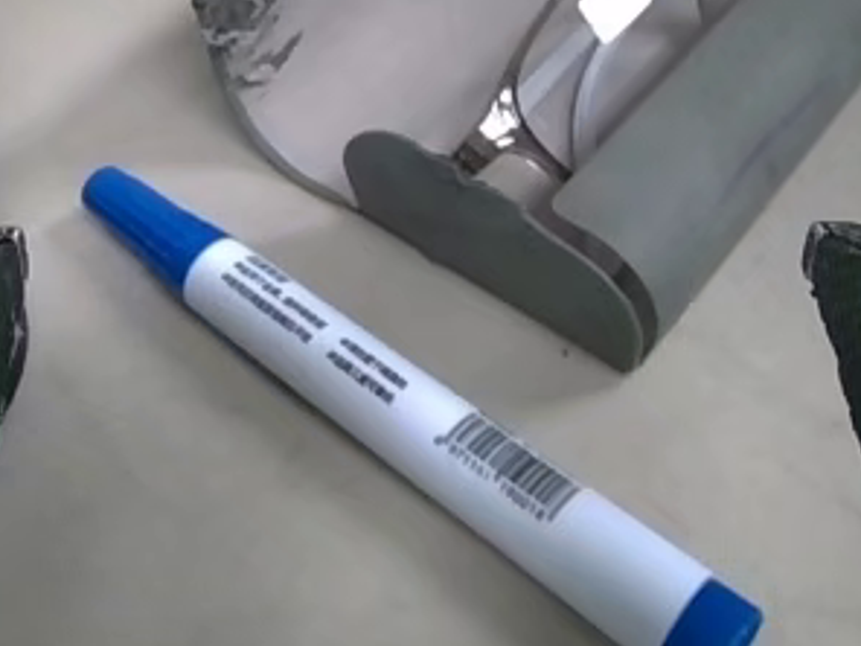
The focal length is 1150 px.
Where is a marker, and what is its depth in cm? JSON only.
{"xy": [603, 563], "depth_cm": 14.2}
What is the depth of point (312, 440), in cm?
17.8
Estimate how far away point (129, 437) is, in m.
0.183
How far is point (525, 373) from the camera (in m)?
0.182
